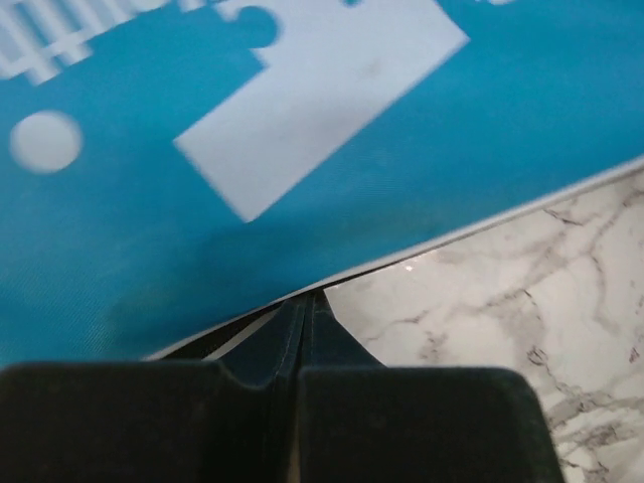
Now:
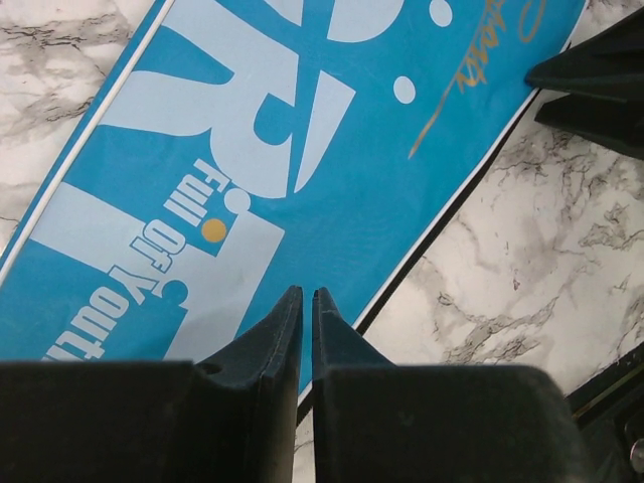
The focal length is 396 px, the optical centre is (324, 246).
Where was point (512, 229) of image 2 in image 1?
out of view
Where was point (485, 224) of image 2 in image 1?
[623, 267]
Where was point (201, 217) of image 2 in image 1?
moved
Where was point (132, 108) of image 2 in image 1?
out of view
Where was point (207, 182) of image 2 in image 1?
moved
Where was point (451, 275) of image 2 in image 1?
[555, 326]
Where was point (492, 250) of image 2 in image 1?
[620, 303]
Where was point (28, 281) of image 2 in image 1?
out of view
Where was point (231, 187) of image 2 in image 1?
moved
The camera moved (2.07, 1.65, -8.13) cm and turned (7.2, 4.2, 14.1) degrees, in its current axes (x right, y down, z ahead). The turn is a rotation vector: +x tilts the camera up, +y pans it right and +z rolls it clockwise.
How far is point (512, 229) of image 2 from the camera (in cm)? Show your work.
Same point in image 1: out of view, so can't triangulate
Depth ~ 30.3 cm
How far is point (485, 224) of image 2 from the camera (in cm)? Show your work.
Same point in image 1: (623, 267)
Lens distortion: small
Without the rotation = (623, 267) rotated by (-7.2, -4.2, -14.1) degrees = (583, 248)
Parallax in x = 583 - 485 = 98 px
Pixels from centre = 583 - 324 = 259 px
Depth = (focal length * move right - pixels from centre * move ahead) / parallax = (396 * 2.07 - 259 * (-8.13)) / 98 = (819.72 - (-2105.67)) / 98 = 2925.39 / 98 = 29.9 cm
